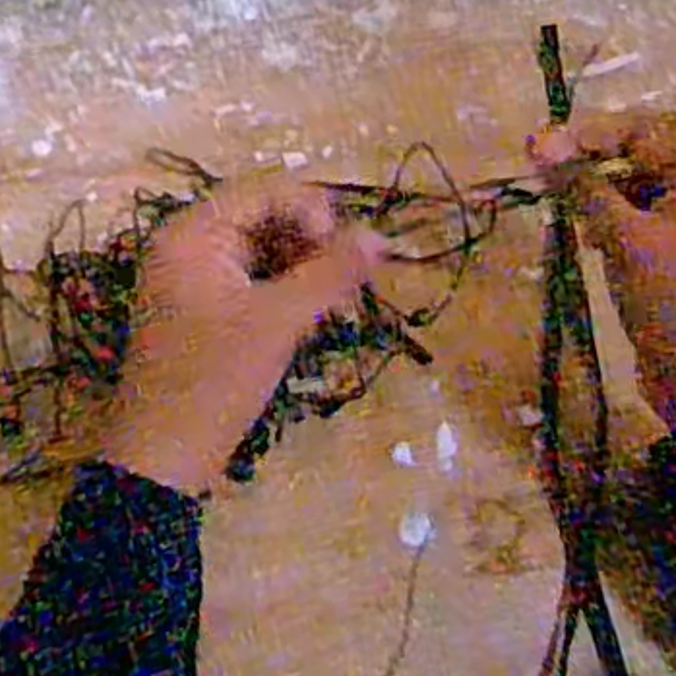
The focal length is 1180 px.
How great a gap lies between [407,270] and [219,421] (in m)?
0.109

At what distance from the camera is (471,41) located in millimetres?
607

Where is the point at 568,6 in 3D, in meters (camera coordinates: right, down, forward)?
(0.125, -0.180, 0.620)

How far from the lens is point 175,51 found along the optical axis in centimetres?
60.7

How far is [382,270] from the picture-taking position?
1.740 ft

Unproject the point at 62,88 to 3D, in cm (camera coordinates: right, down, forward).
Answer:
(-13.8, -12.5, 59.2)

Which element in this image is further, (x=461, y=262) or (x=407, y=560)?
(x=461, y=262)

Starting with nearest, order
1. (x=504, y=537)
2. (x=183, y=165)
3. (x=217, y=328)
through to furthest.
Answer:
(x=504, y=537) < (x=217, y=328) < (x=183, y=165)

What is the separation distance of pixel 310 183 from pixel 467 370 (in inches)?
4.96

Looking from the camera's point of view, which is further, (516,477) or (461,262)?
(461,262)

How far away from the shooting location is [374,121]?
57.9cm

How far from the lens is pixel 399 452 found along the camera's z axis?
485 millimetres

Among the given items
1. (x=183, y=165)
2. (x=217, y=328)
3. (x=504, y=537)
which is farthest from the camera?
(x=183, y=165)

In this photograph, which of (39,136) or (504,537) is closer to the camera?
(504,537)

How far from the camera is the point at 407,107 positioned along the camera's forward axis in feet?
1.914

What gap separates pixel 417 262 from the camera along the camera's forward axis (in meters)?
0.532

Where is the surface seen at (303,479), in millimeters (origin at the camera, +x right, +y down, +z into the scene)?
(-14, 56, 480)

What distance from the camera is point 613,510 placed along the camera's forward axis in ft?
1.512

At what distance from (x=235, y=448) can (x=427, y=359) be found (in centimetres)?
8.9

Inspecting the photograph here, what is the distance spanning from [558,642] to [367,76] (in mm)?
298

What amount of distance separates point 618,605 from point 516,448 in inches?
2.84

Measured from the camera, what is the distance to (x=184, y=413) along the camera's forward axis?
0.491 metres

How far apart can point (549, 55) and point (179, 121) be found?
194mm
